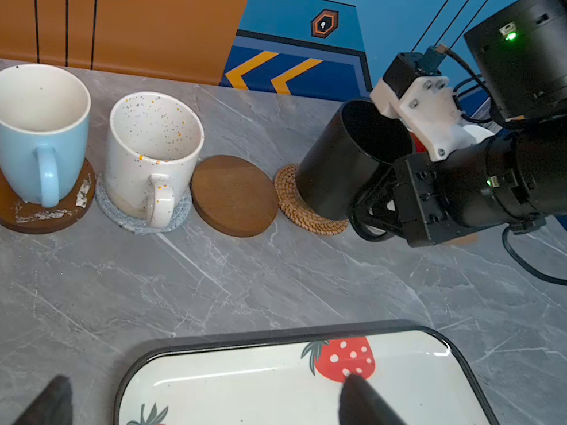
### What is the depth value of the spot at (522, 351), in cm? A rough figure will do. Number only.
53

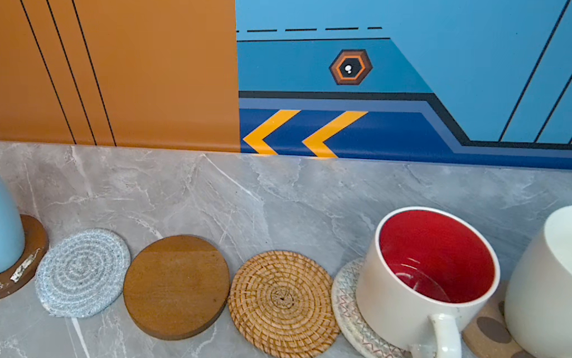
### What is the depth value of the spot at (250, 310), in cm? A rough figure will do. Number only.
36

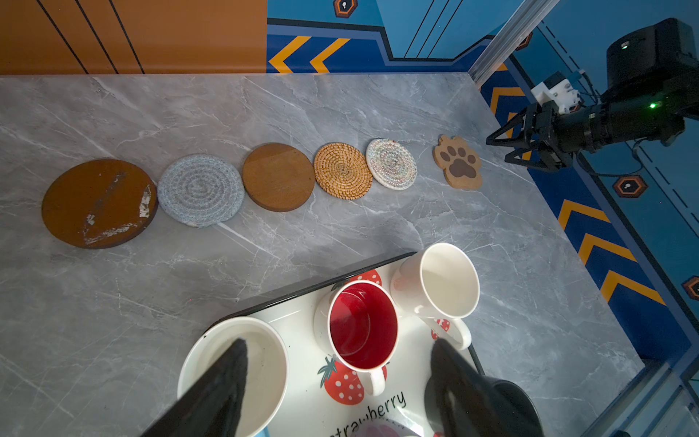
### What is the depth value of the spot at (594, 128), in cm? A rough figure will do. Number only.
35

